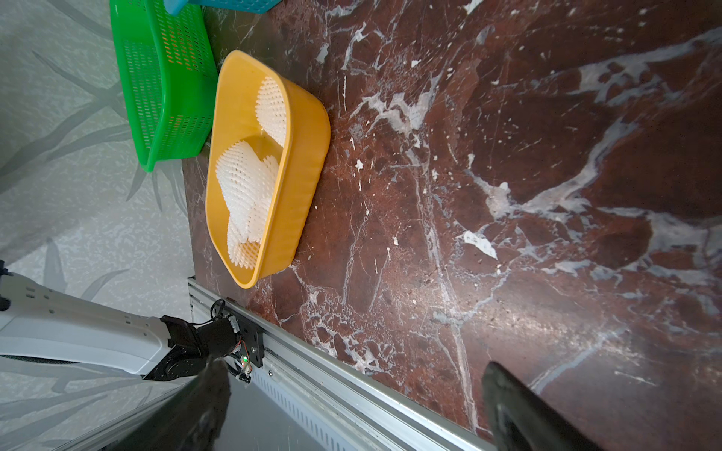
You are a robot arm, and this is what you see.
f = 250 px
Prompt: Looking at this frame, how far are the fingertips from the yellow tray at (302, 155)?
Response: About 20.2 cm

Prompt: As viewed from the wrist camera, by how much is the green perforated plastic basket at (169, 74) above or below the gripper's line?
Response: Up 10.8 cm

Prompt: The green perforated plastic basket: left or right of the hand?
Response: Left

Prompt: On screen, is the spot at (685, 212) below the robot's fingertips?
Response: No

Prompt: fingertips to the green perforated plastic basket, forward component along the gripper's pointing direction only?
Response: About 34.7 cm

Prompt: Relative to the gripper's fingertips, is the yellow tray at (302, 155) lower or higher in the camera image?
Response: Higher

